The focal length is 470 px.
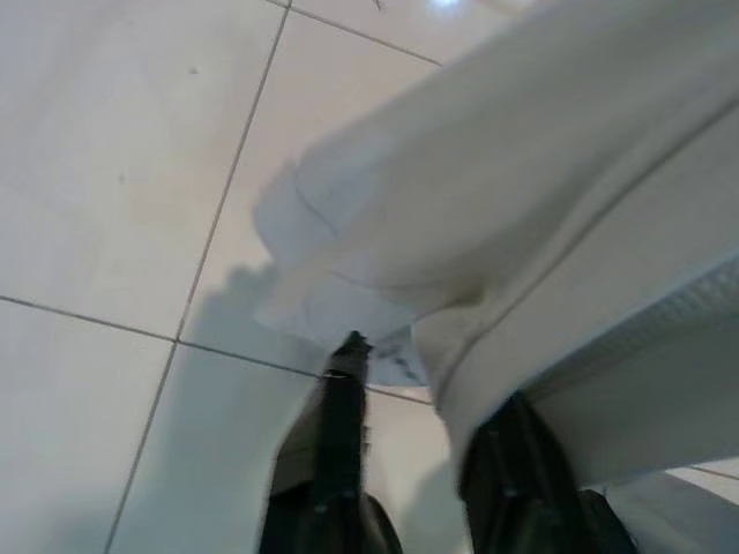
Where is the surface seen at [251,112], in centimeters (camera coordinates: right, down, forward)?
(-16.8, -22.9, 64.7)

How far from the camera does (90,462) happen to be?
0.550 metres

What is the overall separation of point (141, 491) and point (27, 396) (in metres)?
0.174

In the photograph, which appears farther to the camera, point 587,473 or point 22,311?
point 22,311

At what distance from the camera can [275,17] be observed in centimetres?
67.4

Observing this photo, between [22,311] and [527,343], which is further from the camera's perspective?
[22,311]

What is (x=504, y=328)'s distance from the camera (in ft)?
0.266

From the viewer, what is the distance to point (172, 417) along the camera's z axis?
0.575m

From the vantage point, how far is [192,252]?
1.980 feet

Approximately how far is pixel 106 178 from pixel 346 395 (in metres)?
0.620

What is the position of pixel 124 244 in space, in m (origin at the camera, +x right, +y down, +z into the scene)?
(-0.314, -0.041, 0.586)

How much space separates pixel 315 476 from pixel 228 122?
2.116ft

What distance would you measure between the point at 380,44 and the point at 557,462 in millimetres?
744

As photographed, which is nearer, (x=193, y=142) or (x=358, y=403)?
(x=358, y=403)

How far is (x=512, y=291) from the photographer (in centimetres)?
8.6

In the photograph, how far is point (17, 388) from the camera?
0.541 m

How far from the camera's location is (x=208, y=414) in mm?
584

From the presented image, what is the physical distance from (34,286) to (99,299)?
74mm

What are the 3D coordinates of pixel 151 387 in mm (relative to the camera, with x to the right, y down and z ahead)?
(-273, 137, 574)

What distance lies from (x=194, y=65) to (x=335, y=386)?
2.205 feet

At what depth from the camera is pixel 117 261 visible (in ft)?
1.909
